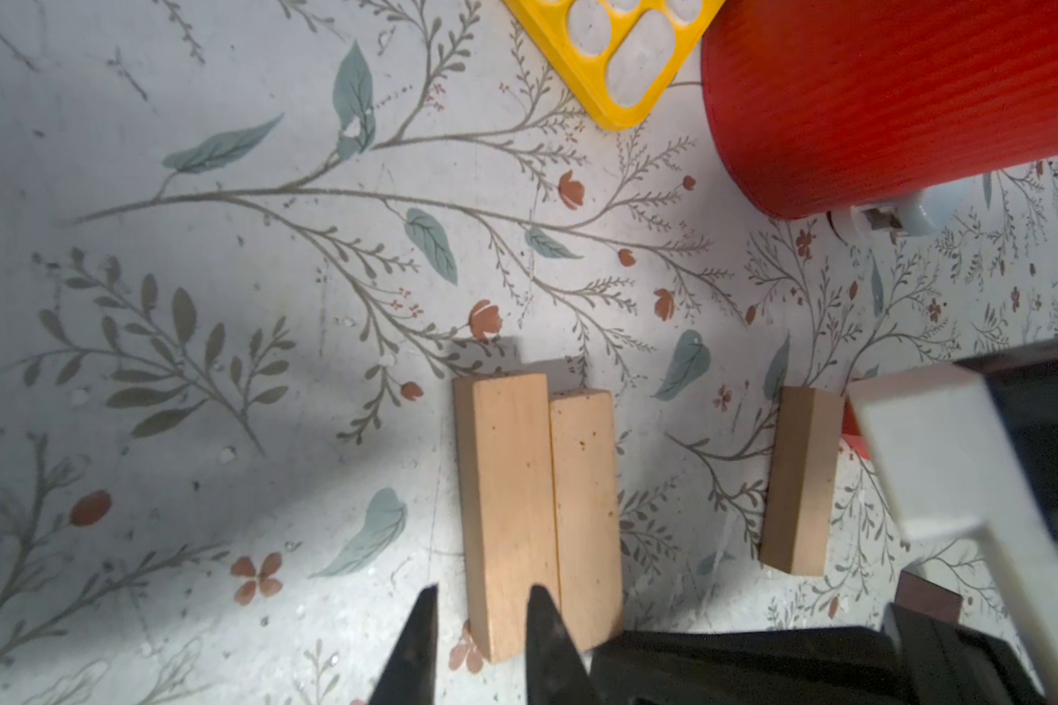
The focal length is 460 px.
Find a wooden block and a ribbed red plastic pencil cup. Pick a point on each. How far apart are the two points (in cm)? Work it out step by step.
Wooden block: at (501, 408), depth ≈ 12.8 cm
Ribbed red plastic pencil cup: at (898, 70), depth ≈ 13.7 cm
Difference across the image ≈ 15.2 cm
Depth difference = 13.7 - 12.8 = 0.9 cm
Distance = sqrt(difference across the image^2 + depth difference^2) = sqrt(15.2^2 + 0.9^2) = 15.2 cm
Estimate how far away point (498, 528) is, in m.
0.127
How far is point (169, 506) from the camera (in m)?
0.106
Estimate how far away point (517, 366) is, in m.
0.147
